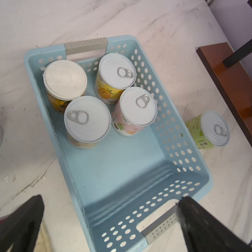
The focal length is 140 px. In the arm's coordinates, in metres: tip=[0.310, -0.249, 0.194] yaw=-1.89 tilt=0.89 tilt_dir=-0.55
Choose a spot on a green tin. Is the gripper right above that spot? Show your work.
Green tin: pixel (209, 128)
Going straight down, the gripper lands at: (86, 193)
Gap right in the picture ≈ 0.241 m
Gap up in the picture ≈ 0.114 m
Picture right, in the arm's axes = (cos(yaw), sin(yaw)) = (cos(-1.89), sin(-1.89)) = (-0.314, -0.949)
Picture up, in the arm's axes = (-sin(yaw), cos(yaw)) = (0.949, -0.314)
Move = gap right × picture right + gap up × picture up = 0.241 × (-0.314, -0.949) + 0.114 × (0.949, -0.314) = (0.033, -0.265) m
Goal = tip + move = (0.310, -0.249) + (0.033, -0.265) = (0.343, -0.514) m
Distance to move = √(0.033² + (-0.265)²) = 0.267 m
Lined up (within 0.02 m)? 0.267 ≥ 0.02, so no
